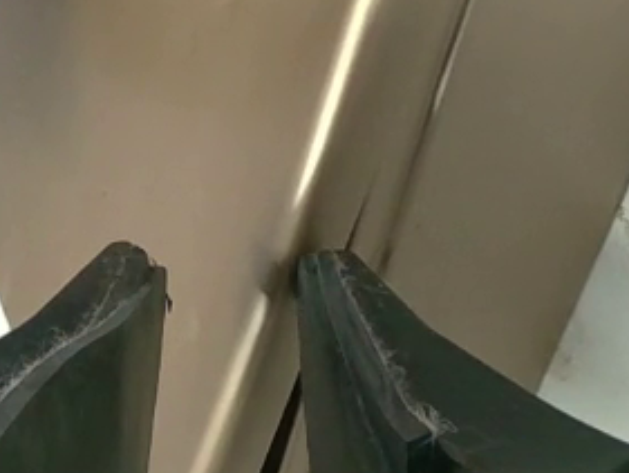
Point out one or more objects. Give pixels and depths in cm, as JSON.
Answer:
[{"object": "tin", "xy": [569, 36], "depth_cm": 15.3}]

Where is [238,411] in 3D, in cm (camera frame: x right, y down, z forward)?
(-1.2, 2.8, 15.8)

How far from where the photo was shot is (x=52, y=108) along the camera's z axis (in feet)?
0.748

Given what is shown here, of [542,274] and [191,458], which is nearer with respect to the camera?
[191,458]

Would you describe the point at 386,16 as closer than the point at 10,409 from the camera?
No

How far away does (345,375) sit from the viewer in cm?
9.6

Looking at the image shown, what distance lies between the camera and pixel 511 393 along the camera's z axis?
9.0 centimetres

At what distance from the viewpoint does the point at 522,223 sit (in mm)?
173

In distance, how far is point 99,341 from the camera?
0.100 metres

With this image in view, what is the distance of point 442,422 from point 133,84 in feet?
0.411

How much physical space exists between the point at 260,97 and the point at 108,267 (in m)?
0.039

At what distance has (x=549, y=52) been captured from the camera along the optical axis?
152mm

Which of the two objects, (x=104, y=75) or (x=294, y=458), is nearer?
(x=294, y=458)

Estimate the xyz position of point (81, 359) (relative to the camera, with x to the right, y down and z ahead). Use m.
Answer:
(-0.023, 0.012, 0.095)

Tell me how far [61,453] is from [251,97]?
0.083m

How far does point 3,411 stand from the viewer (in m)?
0.081

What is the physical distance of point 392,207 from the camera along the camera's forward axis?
0.493 ft
